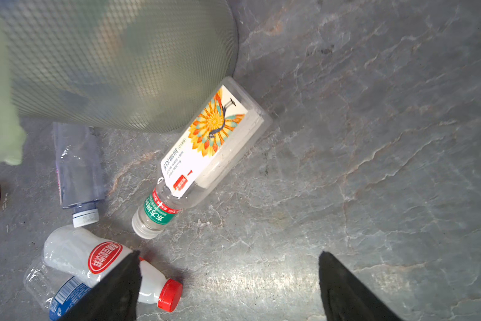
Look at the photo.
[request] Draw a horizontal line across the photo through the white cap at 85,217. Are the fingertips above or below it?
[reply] The fingertips appear below the white cap at 85,217 in the photo.
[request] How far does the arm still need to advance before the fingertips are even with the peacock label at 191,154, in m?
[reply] Moving straight along its axis, the tool tip reaches the level of the peacock label at 191,154 after 0.122m.
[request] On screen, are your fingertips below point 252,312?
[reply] No.
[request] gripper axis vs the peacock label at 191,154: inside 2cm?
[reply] No.
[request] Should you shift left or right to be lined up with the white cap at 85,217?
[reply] With the gripper as reference, the white cap at 85,217 sits to the left.
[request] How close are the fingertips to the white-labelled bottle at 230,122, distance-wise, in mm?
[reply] The gap from the gripper tips to the white-labelled bottle at 230,122 is around 122mm.
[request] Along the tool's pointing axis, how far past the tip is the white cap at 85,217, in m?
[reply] Counting only the direction the gripper points, the white cap at 85,217 is ahead of the jaw tips by 0.169m.
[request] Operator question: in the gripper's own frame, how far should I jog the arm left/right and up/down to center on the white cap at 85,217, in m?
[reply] To line the gripper up with the white cap at 85,217 in its own frame, it should move 0.210m to the left and 0.138m down.
